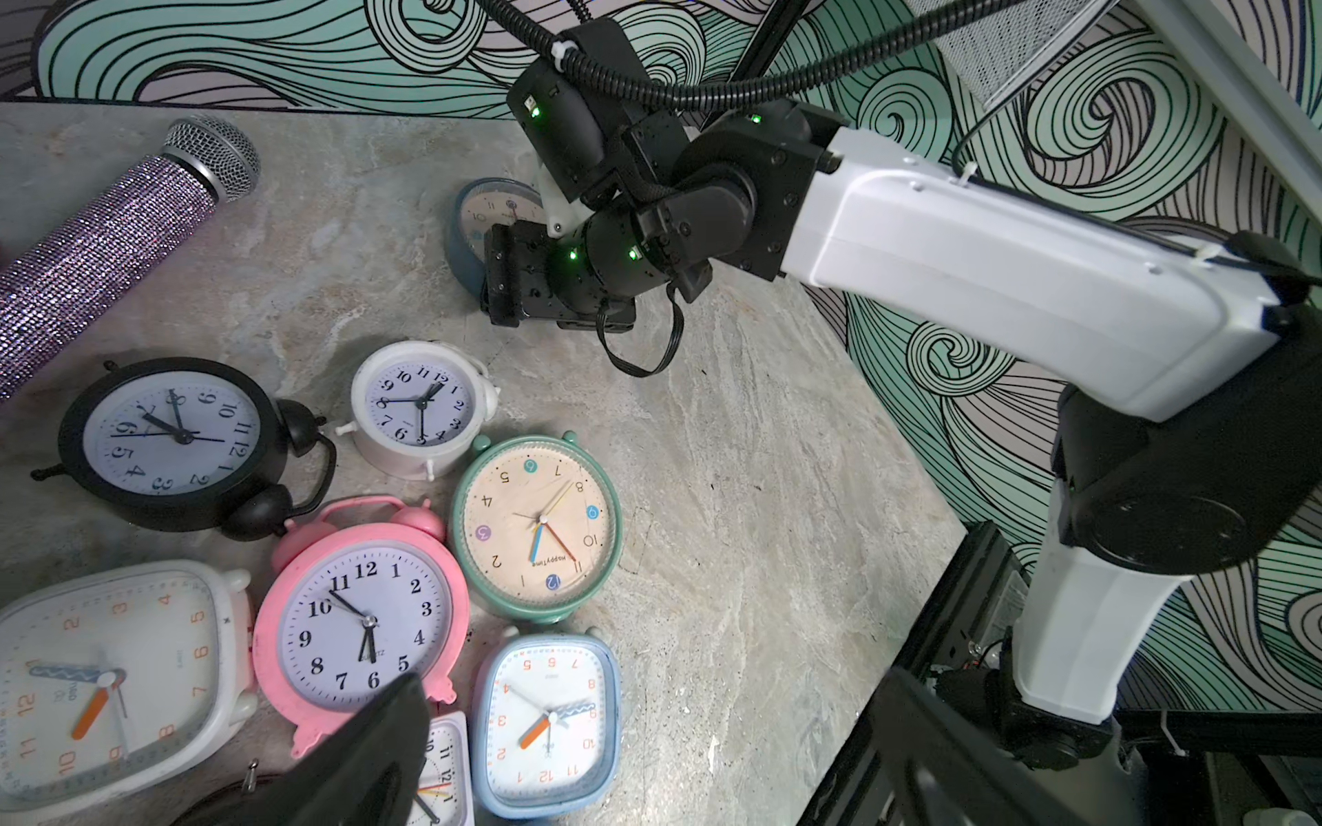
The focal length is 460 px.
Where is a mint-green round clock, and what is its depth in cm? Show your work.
Position in the image: (534, 520)
Endpoints: (450, 533), (621, 523)
Apparent span = sqrt((621 - 450)**2 + (533 - 523)**2) = 171 px
True span ~ 12.3 cm
Distance = focal length * true span / apparent span = 460 * 12.3 / 171 = 33.1 cm
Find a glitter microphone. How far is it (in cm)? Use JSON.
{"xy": [195, 164], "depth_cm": 31.4}
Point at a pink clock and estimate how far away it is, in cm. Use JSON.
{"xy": [365, 609], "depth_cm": 27.3}
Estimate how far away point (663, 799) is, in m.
0.331
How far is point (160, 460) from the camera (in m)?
0.253
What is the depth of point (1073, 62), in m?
0.485
